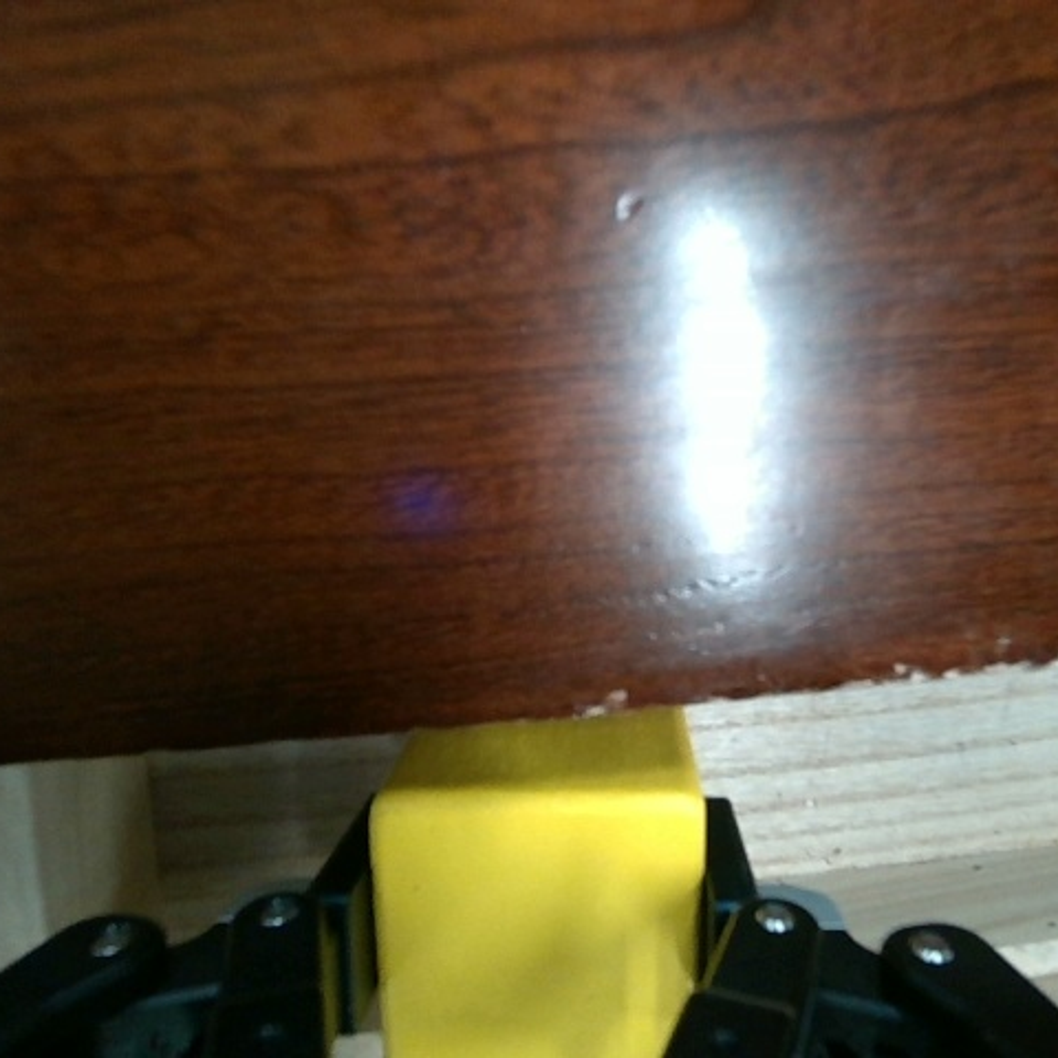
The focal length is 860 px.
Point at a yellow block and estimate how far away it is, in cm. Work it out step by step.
Pixel: (538, 882)
Endpoints: (373, 900), (701, 880)
Size in pixels = √((701 − 373)² + (900 − 880)²) = 329 px
Actual size ≈ 5.0 cm
Depth = focal length × actual size ÷ size in pixels = 860 × 5.0 ÷ 329 = 13.1 cm
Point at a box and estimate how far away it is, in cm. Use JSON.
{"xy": [560, 329], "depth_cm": 11.1}
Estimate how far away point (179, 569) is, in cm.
10.7
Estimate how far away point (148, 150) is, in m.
0.101
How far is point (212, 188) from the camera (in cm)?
10.2
